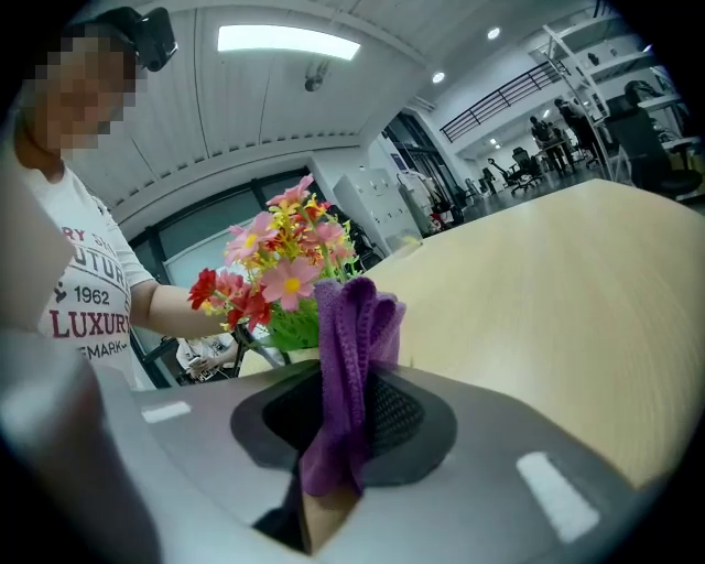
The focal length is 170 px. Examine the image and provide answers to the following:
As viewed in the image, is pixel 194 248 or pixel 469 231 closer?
pixel 469 231

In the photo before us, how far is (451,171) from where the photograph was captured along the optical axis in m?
5.303

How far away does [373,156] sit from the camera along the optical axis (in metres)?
3.100

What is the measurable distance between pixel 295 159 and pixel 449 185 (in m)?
5.474

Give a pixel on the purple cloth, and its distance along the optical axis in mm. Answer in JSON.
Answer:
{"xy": [351, 351], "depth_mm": 74}

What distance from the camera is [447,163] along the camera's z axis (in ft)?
17.159

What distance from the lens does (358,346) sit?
0.253ft

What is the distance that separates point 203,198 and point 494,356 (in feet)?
10.398

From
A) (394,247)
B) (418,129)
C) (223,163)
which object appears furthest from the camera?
(418,129)

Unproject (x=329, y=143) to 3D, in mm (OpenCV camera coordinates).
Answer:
(-340, -2444, 2532)

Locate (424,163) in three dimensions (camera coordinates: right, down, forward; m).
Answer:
(2.474, -3.743, 4.525)

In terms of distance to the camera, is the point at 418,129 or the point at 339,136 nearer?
the point at 339,136

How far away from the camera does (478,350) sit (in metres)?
0.133

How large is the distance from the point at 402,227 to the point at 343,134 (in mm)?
2204

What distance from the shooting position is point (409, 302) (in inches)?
12.93

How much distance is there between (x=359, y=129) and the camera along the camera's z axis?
265.3cm

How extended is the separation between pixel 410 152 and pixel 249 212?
16.003ft

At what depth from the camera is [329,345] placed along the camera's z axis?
0.076 meters
